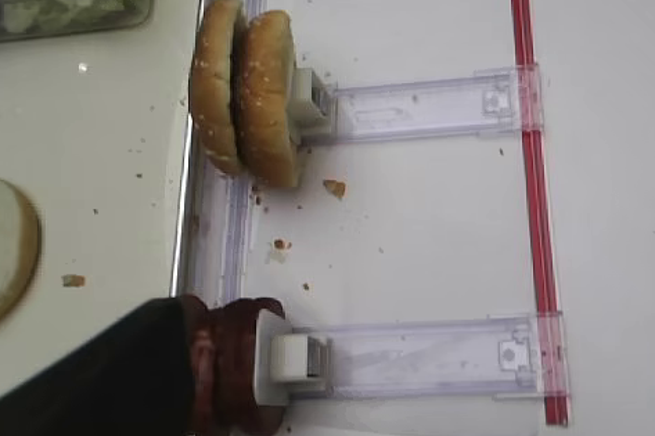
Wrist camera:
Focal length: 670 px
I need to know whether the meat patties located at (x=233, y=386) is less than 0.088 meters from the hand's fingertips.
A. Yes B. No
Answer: B
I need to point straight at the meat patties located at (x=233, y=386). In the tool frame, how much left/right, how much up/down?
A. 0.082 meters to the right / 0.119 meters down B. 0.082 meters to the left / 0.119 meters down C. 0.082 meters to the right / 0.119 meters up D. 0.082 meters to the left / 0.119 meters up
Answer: B
